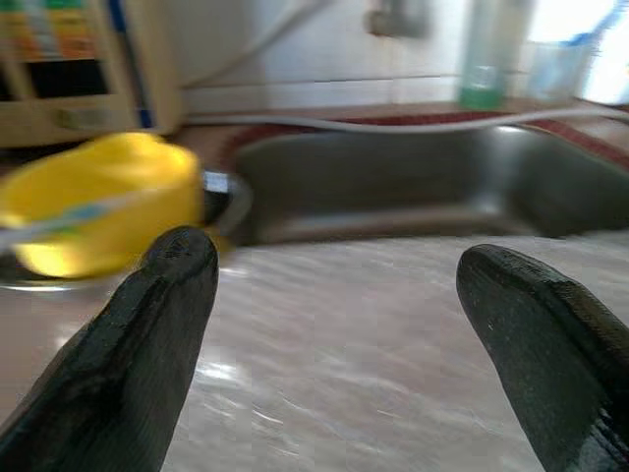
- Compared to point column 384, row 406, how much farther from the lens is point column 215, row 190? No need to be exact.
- Approx. 15 cm
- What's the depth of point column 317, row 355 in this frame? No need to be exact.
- Approx. 16 cm
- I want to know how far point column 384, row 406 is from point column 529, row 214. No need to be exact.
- Approx. 47 cm
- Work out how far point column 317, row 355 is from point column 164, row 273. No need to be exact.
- Approx. 10 cm
